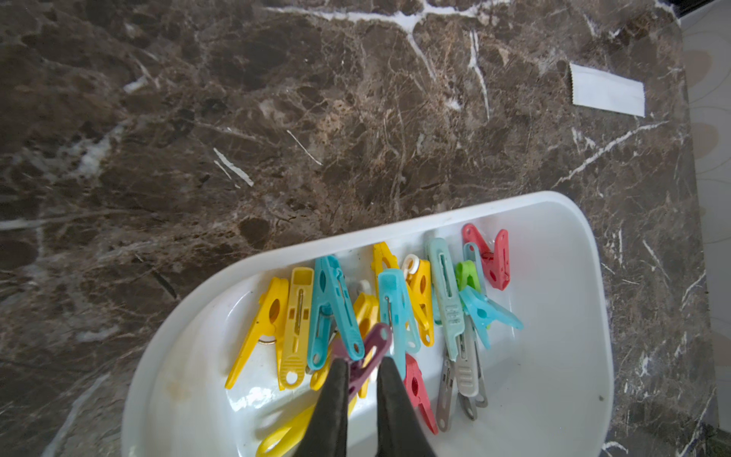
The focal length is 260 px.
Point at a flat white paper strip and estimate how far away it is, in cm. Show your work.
Pixel: (608, 91)
Endpoints: (603, 109), (610, 73)
Size in pixels = √((610 − 603)² + (109 − 73)²) = 37 px
Real size ≈ 4.2 cm
Depth = focal length × real size / size in pixels = 260 × 4.2 / 37 = 29.5 cm
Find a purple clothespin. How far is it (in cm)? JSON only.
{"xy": [375, 344], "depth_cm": 12.8}
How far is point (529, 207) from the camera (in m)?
0.156
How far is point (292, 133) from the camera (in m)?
0.155
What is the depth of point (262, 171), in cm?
14.8
